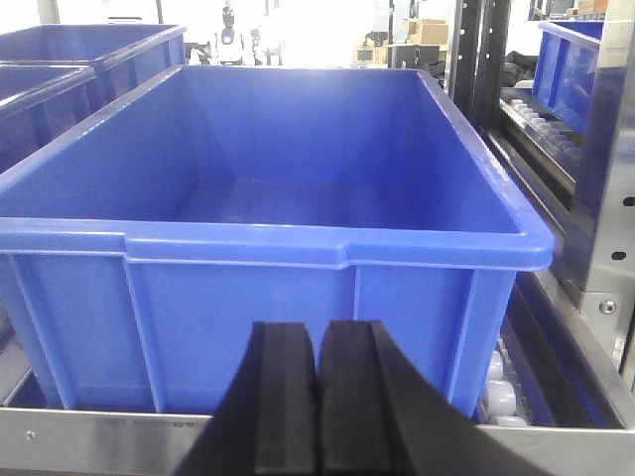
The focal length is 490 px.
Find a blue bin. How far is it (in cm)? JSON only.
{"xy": [570, 49], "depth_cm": 94.2}
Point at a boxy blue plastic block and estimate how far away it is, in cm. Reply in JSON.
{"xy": [126, 55], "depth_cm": 80.7}
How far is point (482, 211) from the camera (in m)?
0.354
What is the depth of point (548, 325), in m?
0.466
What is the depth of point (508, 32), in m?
0.979
